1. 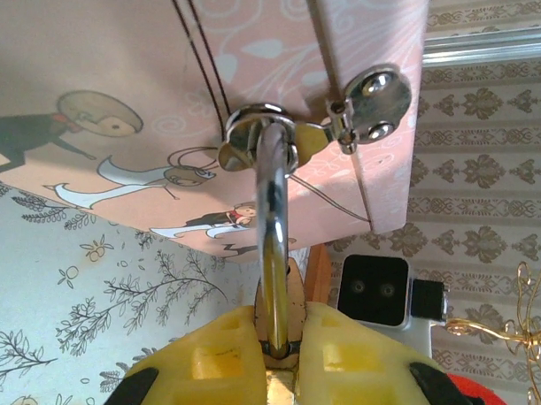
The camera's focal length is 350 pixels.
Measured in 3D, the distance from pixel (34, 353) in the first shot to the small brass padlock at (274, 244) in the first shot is 128mm.
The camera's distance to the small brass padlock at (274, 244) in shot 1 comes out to 69mm.
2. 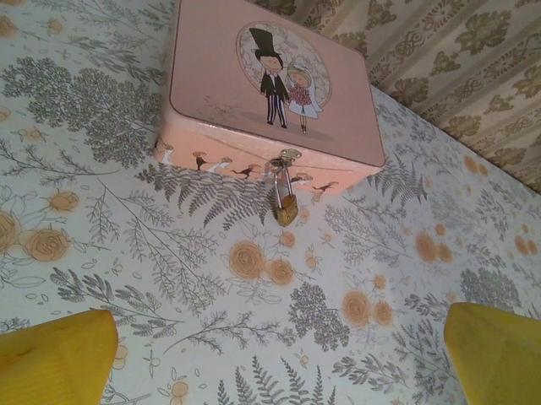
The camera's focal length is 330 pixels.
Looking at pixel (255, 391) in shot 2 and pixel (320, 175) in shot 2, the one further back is pixel (320, 175) in shot 2.
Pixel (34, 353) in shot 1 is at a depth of 137mm.
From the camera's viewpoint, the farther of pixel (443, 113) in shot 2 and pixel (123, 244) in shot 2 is pixel (443, 113) in shot 2.
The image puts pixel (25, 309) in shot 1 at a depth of 134mm.
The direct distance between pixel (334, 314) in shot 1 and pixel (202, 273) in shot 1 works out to 185mm.
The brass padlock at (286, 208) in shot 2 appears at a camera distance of 360mm.
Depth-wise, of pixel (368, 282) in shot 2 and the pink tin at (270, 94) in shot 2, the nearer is the pink tin at (270, 94) in shot 2.
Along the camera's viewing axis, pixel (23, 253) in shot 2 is 254mm out.
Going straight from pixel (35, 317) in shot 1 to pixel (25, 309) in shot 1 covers 6mm.
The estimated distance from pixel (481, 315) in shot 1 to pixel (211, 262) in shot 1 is 561mm.
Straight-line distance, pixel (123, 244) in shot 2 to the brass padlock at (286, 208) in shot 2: 166mm.
